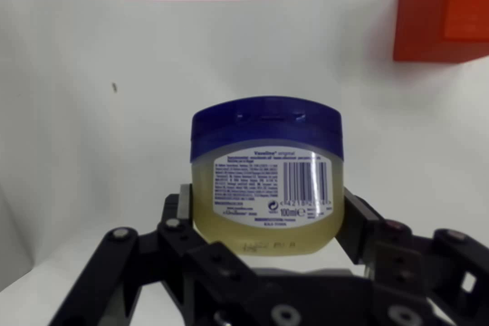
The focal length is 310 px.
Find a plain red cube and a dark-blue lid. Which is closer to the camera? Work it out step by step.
Plain red cube: pixel (448, 31), depth ≈ 16.8 cm
Dark-blue lid: pixel (267, 124), depth ≈ 13.1 cm
Compare the depths: 13.1 < 16.8
Answer: dark-blue lid
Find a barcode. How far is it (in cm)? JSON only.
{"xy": [305, 181], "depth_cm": 13.0}
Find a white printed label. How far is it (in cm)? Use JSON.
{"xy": [246, 185], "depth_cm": 13.1}
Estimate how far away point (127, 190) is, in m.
0.24
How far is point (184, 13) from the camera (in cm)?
22.5
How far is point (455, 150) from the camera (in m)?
0.22
